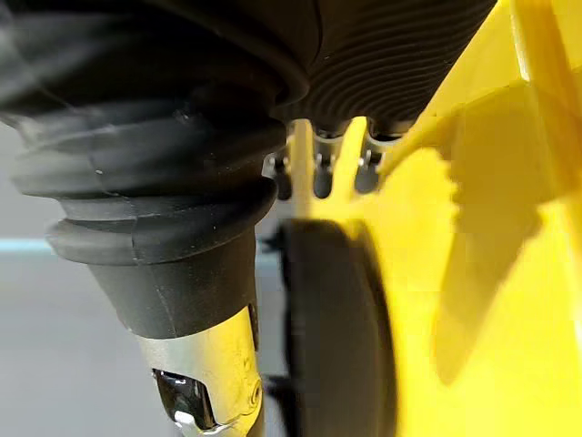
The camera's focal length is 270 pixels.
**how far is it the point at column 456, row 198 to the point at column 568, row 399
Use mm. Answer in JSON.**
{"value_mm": 75}

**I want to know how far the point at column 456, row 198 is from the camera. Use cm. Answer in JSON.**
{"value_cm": 11.5}

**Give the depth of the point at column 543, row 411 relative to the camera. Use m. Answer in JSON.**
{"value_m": 0.088}

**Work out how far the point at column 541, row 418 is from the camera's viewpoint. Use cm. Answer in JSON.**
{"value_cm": 8.9}

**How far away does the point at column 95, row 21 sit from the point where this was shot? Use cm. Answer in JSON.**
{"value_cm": 3.7}

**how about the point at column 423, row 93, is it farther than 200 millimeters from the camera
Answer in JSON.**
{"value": false}

